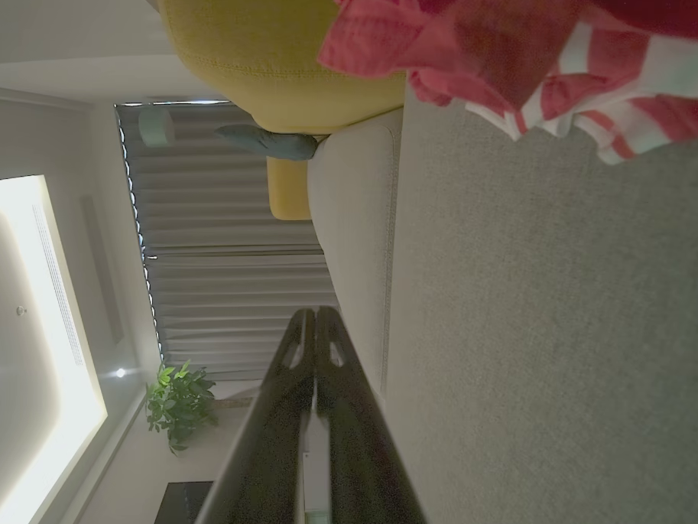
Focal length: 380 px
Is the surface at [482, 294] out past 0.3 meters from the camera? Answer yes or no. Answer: No.
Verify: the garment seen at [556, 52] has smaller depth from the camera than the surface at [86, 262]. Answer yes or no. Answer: Yes.
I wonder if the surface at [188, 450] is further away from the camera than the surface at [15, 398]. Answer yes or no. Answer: Yes.
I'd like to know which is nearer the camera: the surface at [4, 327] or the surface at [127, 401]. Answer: The surface at [4, 327].
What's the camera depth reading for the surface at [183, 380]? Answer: 3.56 meters.
